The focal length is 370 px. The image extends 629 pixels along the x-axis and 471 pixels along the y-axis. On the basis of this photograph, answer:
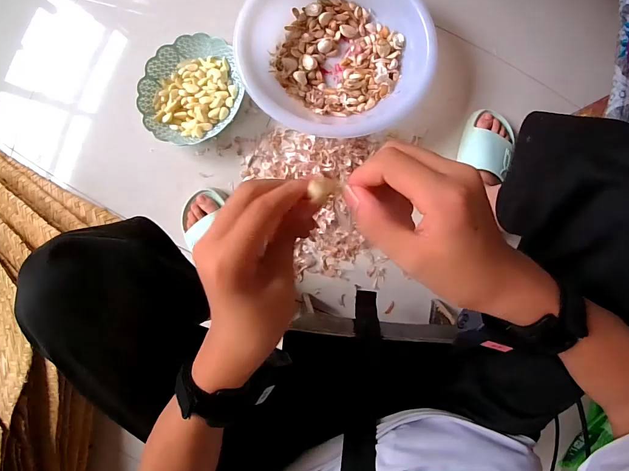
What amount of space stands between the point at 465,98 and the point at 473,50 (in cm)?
10.7

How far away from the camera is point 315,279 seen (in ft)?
2.209

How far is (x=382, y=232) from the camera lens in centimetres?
18.7

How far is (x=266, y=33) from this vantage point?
61.3cm

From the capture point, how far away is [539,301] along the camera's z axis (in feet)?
0.613

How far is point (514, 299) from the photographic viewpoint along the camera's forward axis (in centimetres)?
18.5

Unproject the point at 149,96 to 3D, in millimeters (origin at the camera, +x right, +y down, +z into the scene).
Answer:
(-312, -251, 611)

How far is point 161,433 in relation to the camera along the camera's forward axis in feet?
0.781

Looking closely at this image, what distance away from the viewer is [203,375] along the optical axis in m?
0.228

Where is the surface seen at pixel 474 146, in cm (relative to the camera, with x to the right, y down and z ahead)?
(27.8, -15.0, 59.4)

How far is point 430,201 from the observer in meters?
0.168

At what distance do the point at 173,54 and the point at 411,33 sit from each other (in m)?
0.445

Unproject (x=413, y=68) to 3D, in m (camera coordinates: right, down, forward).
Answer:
(0.171, -0.288, 0.583)

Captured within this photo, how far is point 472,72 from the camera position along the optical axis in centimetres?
62.1
